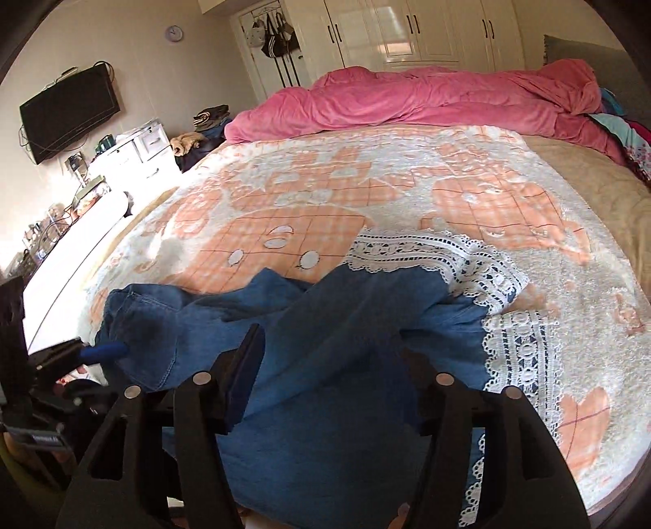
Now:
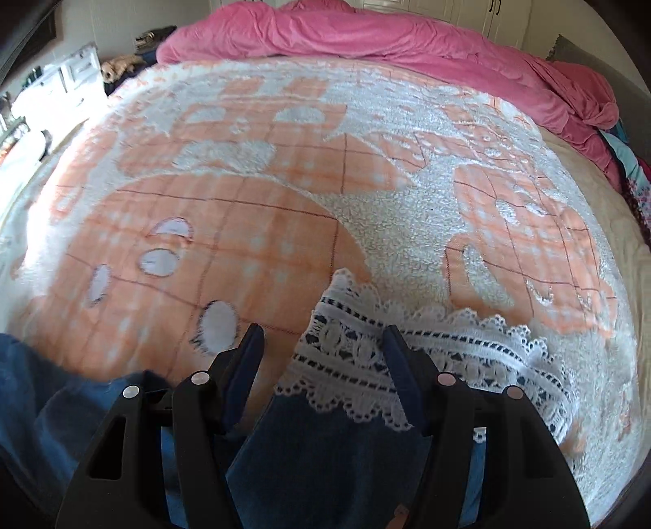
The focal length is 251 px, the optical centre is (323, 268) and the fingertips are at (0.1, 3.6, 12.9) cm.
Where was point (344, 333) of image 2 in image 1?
[366, 245]
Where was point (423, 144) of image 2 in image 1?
[415, 174]
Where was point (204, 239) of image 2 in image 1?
[300, 231]
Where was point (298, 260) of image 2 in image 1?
[347, 232]
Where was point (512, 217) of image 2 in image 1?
[474, 199]
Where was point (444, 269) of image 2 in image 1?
[418, 226]
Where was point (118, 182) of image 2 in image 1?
[237, 214]
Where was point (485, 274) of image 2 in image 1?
[446, 226]
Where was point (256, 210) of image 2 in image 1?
[325, 218]
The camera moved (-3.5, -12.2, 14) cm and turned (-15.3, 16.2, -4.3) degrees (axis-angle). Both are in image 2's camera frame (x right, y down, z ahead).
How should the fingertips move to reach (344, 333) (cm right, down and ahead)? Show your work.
Same point in image 1: (366, 245)
Lens distortion: small
Corrected for the turn = (366, 245) rotated by (15.3, -16.2, 4.3) degrees = (299, 175)
Parallax in y = 175 - 333 = -158 px
Pixels from centre = 175 - 268 = -93 px
Depth = (focal length * move down - pixels from centre * move ahead) / parallax = (251 * (-12.2) - (-93) * 14) / (-158) = (-3062.2 - (-1302)) / (-158) = -1760.2 / (-158) = 11.1 cm
Right of the camera = (x - centre x) * depth / focal length = (344 - 323) * 11.1 / 251 = 0.9 cm
Down from the camera = (y - centre y) * depth / focal length = (333 - 268) * 11.1 / 251 = 2.9 cm
Offset = (right, down, depth) - fingertips = (0.9, 2.9, 11.1) - (0.1, 3.6, 12.9) = (0.8, -0.7, -1.8) cm
Between the fingers? maybe
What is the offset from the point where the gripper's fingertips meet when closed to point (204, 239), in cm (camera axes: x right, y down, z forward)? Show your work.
Same point in image 1: (300, 231)
Lens distortion: small
Corrected for the turn = (300, 231) rotated by (15.3, -16.2, 4.3) degrees = (225, 147)
Parallax in y = 147 - 239 = -92 px
Pixels from centre = 147 - 268 = -121 px
Depth = (focal length * move down - pixels from centre * move ahead) / parallax = (251 * (-12.2) - (-121) * 14) / (-92) = (-3062.2 - (-1694)) / (-92) = -1368.2 / (-92) = 14.9 cm
Right of the camera ≈ -7.7 cm
Down from the camera ≈ -1.9 cm
Offset = (right, down, depth) - fingertips = (-7.7, -1.9, 14.9) - (0.1, 3.6, 12.9) = (-7.8, -5.5, 2.0) cm
Between the fingers? no
